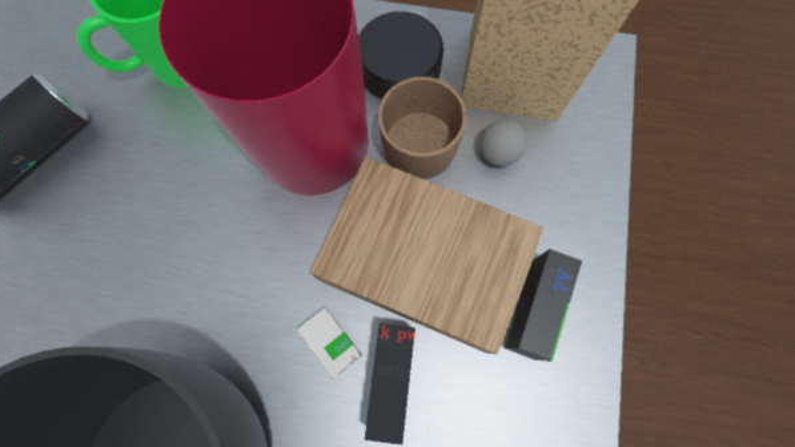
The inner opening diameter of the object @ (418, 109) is 0.069 m.
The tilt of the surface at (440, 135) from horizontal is 0°.
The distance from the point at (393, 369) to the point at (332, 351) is 0.061 m.
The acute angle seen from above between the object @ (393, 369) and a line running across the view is 83°.
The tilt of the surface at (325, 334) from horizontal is 0°.
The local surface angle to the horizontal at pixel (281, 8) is 89°.
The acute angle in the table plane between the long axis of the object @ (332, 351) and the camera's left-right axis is 51°.
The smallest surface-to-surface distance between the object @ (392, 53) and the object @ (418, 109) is 0.010 m.
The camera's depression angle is 74°.
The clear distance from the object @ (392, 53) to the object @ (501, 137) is 0.071 m.
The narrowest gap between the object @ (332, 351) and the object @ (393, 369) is 0.013 m.
